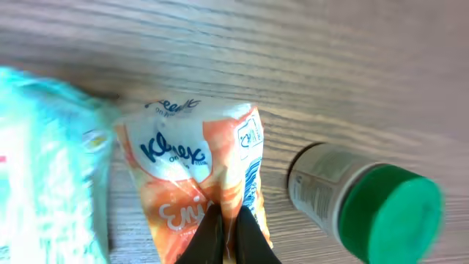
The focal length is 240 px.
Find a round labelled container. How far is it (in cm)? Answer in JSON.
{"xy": [370, 202], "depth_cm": 13.8}
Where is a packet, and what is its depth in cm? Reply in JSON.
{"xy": [191, 136], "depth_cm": 8.6}
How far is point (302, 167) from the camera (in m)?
0.194
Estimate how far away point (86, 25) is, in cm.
13.5
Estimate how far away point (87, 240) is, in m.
0.135
